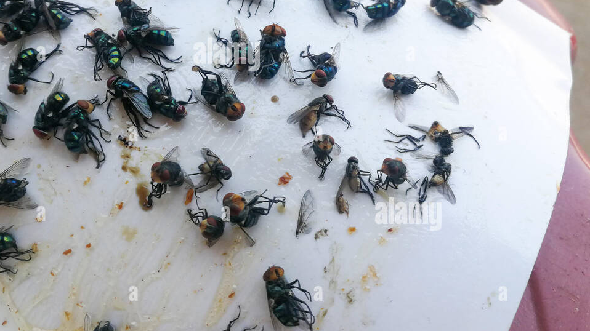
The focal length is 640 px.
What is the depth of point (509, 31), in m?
0.149
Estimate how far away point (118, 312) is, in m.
0.117
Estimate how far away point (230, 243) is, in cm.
11.8
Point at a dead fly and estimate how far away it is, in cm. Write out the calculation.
Pixel: (434, 136)
Opposite edges: (386, 141), (475, 138)
Apparent span = √((475 − 386)² + (141 − 138)²) = 89 px
True span ≈ 1.8 cm
Depth = focal length × true span / apparent span = 640 × 1.8 / 89 = 12.9 cm
